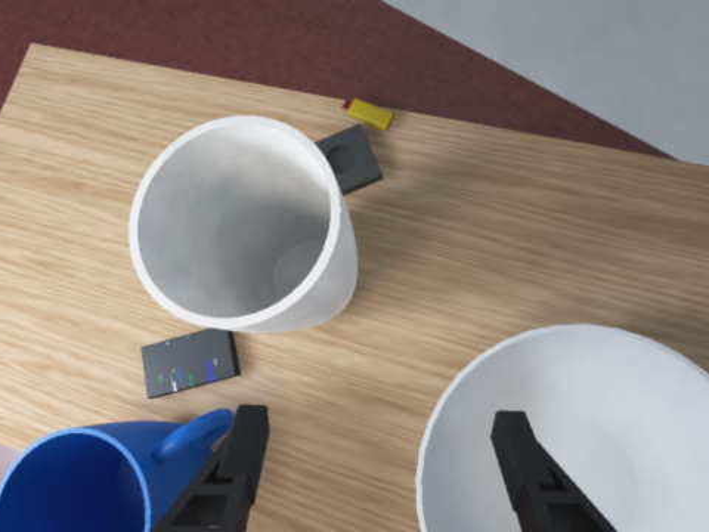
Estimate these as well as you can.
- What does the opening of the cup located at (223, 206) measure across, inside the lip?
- 9.0 centimeters
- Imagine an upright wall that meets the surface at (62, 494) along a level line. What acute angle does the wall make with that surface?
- 4 deg
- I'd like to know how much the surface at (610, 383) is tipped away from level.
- 38 deg
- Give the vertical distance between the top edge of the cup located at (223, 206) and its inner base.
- 14.9 centimeters
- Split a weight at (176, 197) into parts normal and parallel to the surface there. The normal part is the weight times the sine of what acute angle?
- 2 deg
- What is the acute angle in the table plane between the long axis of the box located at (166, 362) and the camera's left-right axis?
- 14 deg
